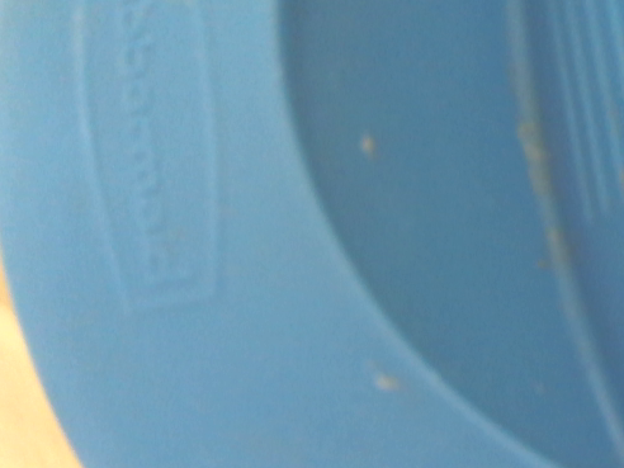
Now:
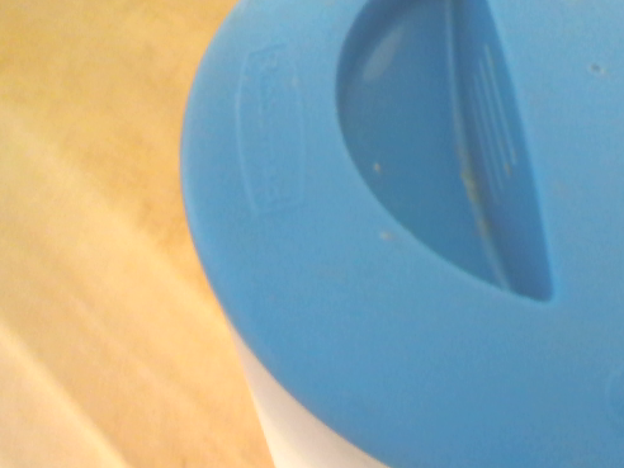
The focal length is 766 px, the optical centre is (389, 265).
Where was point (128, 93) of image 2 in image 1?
out of view
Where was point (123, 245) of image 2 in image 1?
out of view
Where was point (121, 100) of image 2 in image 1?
out of view
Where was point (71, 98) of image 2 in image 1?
out of view
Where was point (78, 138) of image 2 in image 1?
out of view
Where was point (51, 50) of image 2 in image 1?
out of view
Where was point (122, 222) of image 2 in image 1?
out of view
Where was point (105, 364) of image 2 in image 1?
out of view
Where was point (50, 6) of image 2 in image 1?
out of view
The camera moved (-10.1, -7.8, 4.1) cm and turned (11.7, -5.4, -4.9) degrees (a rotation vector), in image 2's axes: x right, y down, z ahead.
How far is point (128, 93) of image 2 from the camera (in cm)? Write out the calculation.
Same point in image 1: out of view, so can't triangulate
Estimated depth ≈ 56.0 cm
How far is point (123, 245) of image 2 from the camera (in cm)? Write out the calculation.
Same point in image 1: out of view, so can't triangulate
Estimated depth ≈ 51.3 cm
